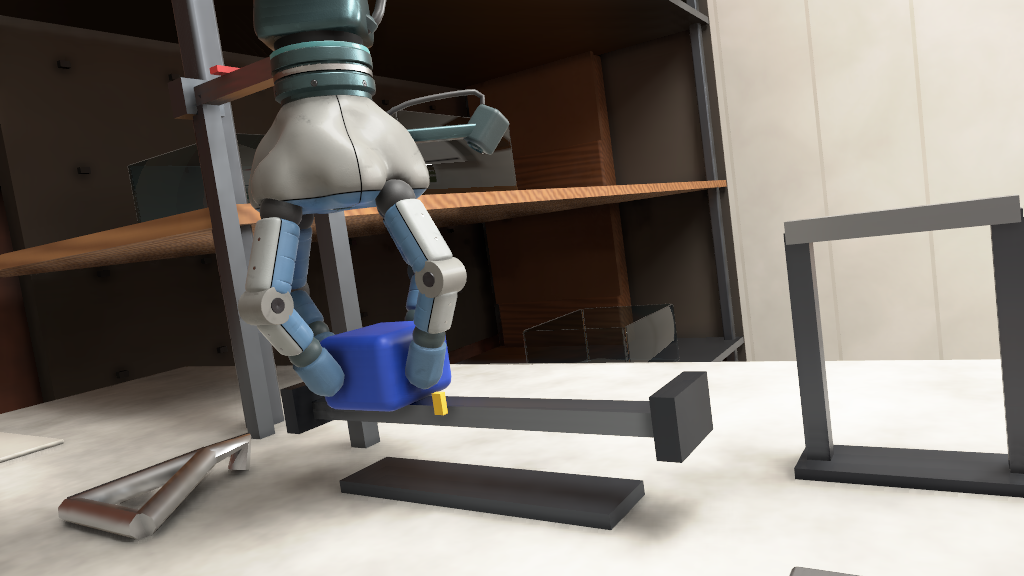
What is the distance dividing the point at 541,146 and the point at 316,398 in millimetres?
1771

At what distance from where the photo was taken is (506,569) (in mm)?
309

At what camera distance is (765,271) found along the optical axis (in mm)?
2668

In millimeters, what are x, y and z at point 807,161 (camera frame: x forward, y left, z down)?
(2529, -1095, -469)

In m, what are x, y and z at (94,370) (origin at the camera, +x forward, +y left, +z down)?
(1.308, 0.800, 0.158)

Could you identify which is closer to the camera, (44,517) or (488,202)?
(44,517)

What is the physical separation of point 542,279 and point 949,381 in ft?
5.684

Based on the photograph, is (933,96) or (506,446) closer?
(506,446)

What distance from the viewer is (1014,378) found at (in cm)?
31.6

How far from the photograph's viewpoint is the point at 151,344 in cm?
140.2

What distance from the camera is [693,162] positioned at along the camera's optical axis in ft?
6.471

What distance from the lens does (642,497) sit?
367 mm

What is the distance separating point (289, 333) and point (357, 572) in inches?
5.13

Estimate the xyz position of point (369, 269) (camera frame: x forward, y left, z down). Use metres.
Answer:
(1.933, 0.404, -0.052)

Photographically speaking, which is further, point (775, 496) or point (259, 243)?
point (259, 243)

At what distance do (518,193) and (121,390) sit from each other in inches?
25.23

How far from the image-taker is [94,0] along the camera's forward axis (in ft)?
3.857

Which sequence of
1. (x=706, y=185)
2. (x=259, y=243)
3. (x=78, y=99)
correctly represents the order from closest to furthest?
(x=259, y=243)
(x=78, y=99)
(x=706, y=185)

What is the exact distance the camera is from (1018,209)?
306 mm

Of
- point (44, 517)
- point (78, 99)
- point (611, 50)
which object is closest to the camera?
point (44, 517)

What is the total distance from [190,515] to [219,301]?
119.8cm

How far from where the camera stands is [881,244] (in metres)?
2.439

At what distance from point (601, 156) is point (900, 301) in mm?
1263
